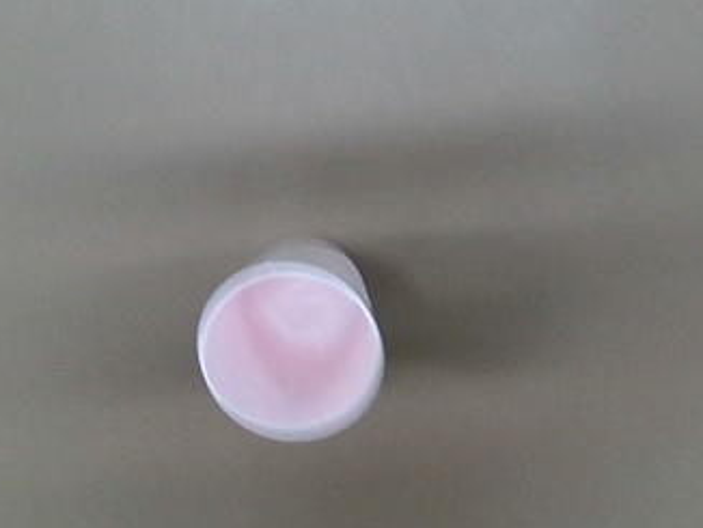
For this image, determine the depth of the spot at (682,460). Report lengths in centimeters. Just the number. 43.9
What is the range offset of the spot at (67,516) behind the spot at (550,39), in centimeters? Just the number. 8.0
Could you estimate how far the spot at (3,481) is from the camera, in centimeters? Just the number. 45.8
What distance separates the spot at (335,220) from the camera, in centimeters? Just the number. 41.1
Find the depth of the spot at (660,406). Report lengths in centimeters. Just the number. 43.1
